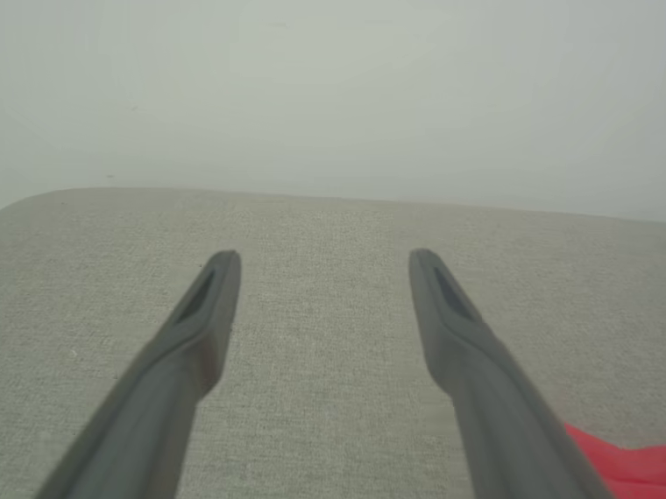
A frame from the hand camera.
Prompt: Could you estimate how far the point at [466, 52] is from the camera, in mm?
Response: About 546 millimeters

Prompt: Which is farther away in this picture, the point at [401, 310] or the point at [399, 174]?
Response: The point at [399, 174]

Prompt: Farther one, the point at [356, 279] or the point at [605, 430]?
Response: The point at [356, 279]

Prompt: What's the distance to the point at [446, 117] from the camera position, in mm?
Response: About 593 millimeters

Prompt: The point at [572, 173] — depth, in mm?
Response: About 632 millimeters

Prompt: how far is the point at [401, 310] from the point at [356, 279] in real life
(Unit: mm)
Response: About 47 millimeters

